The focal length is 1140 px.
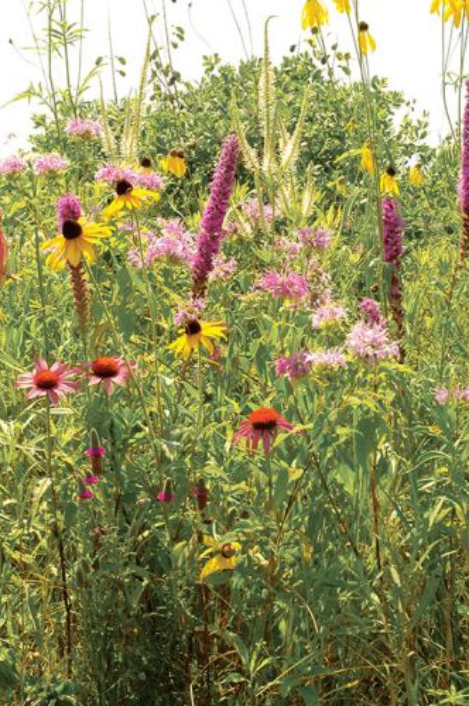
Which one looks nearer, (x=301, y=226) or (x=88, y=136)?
(x=301, y=226)

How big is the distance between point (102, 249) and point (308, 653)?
149cm

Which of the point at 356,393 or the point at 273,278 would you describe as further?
the point at 273,278

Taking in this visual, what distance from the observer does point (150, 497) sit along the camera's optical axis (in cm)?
196

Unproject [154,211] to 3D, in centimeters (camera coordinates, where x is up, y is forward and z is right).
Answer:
(60, 480, -34)

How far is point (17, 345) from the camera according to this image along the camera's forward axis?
2735 millimetres

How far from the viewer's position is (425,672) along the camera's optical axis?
6.19 feet

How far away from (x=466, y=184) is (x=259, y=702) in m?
1.42

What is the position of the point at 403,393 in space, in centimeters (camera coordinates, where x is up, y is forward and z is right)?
(-8, 213, 31)

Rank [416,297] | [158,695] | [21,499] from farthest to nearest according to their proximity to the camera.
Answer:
[416,297], [21,499], [158,695]

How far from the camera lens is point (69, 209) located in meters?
2.13

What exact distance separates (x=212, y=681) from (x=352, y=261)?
5.25 feet

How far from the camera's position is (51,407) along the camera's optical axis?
2.19 metres

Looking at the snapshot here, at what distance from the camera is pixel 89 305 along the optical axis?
2624mm

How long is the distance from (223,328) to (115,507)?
488 mm

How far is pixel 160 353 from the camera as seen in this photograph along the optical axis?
8.16 ft

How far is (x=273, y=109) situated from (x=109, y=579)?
1.10 m

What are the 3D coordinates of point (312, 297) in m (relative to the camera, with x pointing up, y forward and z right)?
(0.12, 2.43, 0.17)

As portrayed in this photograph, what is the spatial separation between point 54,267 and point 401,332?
0.77 meters

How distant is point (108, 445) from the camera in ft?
6.31

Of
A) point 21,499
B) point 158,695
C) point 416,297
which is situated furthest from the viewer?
point 416,297

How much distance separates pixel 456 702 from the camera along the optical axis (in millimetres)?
1767

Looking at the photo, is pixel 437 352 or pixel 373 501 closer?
pixel 373 501
